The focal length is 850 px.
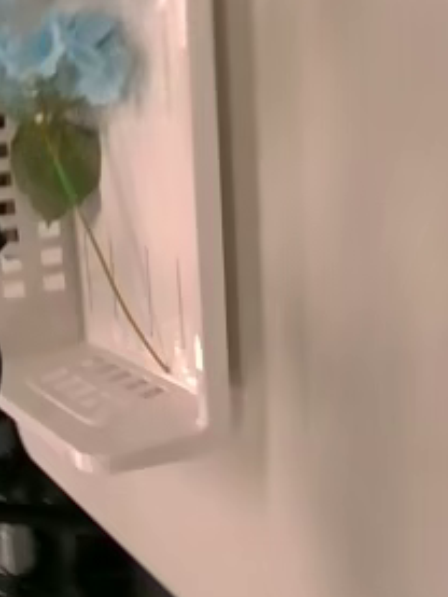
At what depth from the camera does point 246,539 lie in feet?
2.153

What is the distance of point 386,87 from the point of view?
1.483 ft

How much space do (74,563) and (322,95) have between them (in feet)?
7.497

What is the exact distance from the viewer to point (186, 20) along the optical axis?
51.6cm

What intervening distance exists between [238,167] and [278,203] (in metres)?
0.046

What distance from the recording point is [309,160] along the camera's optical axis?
0.512 metres

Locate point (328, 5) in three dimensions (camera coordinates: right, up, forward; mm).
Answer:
(58, 164, 474)

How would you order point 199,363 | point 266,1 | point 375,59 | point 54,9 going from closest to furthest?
point 375,59
point 266,1
point 199,363
point 54,9

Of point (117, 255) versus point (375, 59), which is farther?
point (117, 255)

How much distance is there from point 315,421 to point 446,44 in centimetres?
25.3

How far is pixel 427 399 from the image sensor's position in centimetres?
47.2

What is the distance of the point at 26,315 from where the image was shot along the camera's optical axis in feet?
2.534

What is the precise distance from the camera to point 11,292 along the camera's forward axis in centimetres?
76.1

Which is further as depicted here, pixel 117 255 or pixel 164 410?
pixel 117 255

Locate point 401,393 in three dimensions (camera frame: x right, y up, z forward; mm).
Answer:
(102, -54, 489)

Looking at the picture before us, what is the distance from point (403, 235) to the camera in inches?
18.23

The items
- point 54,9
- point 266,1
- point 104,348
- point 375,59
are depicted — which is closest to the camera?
point 375,59

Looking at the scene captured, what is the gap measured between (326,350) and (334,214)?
8.7 centimetres

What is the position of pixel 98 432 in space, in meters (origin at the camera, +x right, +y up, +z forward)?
(-0.092, -0.097, 0.615)

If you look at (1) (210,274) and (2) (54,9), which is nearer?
(1) (210,274)

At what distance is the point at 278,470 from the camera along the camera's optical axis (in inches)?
23.72

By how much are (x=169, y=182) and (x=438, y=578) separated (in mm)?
329

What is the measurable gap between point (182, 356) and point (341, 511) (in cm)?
18.0
